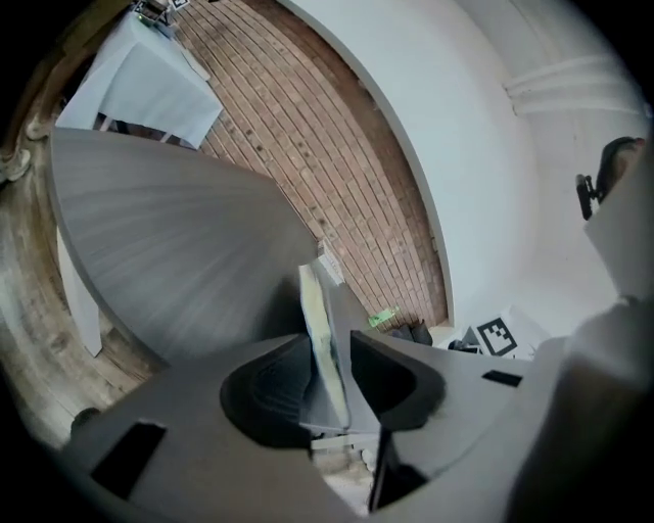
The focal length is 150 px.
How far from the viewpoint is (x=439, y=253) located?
93.3 centimetres

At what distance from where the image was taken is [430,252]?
3.269ft

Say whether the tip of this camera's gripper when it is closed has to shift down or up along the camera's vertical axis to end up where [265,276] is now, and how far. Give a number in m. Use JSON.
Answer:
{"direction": "up", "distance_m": 0.026}

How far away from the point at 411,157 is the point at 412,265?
0.690 metres

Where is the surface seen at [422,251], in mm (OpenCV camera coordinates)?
(651, -41, 986)

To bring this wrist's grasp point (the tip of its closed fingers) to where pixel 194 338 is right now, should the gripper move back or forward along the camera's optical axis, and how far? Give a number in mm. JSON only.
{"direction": "back", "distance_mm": 31}

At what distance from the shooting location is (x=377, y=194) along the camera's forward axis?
80.7 centimetres

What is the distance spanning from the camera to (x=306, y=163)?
70.3cm

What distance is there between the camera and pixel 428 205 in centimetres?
77.6

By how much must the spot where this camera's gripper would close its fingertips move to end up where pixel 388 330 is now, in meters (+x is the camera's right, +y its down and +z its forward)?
(0.520, 0.593, 1.138)

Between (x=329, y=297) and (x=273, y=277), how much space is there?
0.855 feet

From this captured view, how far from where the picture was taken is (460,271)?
0.936 meters

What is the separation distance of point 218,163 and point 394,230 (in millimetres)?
909

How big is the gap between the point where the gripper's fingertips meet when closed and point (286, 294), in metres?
0.150

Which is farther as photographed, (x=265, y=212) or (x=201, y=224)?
(x=265, y=212)

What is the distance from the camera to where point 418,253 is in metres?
0.987

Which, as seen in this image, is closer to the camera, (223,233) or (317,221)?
(223,233)

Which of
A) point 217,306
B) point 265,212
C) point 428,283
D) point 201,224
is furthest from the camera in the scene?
point 428,283

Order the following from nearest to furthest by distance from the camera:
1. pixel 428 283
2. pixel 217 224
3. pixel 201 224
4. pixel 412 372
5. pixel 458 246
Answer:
1. pixel 412 372
2. pixel 201 224
3. pixel 217 224
4. pixel 458 246
5. pixel 428 283

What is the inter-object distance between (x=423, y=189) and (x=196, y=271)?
0.967 m

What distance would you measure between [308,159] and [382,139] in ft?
1.383

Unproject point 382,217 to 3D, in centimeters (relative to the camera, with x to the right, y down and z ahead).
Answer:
(31.2, -23.8, 86.0)

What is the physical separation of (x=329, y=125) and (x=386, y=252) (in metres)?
0.800

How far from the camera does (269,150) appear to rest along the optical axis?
2.131 feet

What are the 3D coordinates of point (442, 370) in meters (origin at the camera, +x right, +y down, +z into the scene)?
(0.044, 0.044, 0.044)

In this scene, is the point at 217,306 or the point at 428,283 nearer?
the point at 217,306

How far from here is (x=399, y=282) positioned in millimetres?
1057
